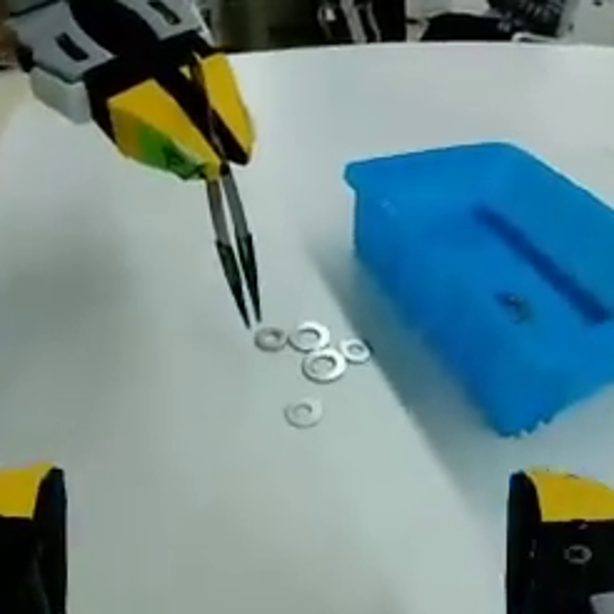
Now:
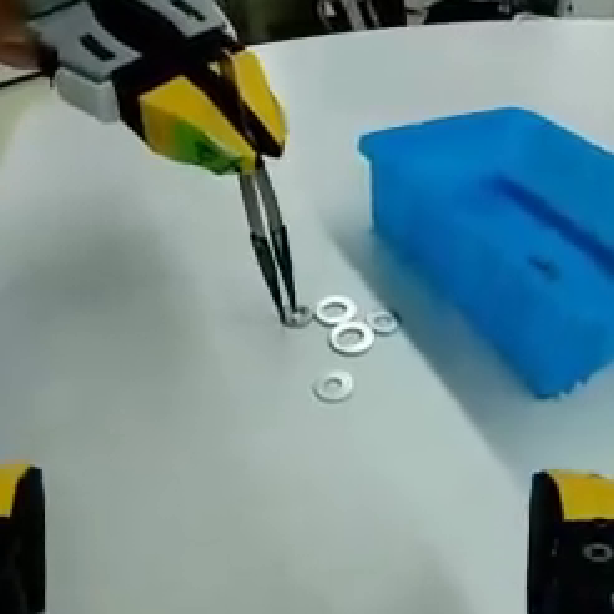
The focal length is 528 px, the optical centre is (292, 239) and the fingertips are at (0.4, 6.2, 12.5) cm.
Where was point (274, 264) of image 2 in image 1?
[239, 273]
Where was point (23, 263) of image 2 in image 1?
[9, 267]
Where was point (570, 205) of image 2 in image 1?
[550, 244]
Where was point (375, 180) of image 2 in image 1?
[359, 210]
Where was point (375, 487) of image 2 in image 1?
[339, 514]
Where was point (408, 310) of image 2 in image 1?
[380, 341]
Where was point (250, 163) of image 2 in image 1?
[216, 169]
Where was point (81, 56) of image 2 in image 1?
[55, 55]
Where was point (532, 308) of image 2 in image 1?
[500, 348]
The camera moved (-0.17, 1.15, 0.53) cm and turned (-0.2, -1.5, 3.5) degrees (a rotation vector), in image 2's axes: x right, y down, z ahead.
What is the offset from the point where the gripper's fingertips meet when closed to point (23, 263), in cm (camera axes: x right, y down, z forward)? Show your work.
Match in image 1: (9, 267)
Lens distortion: too large to triangulate
Depth by eye ~ 30.0 cm
Right of the camera ~ -16.8 cm
Down from the camera ~ 1.5 cm
Offset = (right, down, depth) - fingertips = (-16.8, 1.5, 30.0) - (0.4, 6.2, 12.5) = (-17.2, -4.7, 17.5) cm
Between the fingers? no
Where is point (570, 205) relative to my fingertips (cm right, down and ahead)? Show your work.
Match in image 1: (550, 244)
Lens distortion: too large to triangulate
Depth by eye ~ 27.9 cm
Right of the camera ~ 16.3 cm
Down from the camera ~ -2.0 cm
Offset = (right, down, depth) - fingertips = (16.3, -2.0, 27.9) - (0.4, 6.2, 12.5) = (15.9, -8.2, 15.4) cm
Between the fingers? no
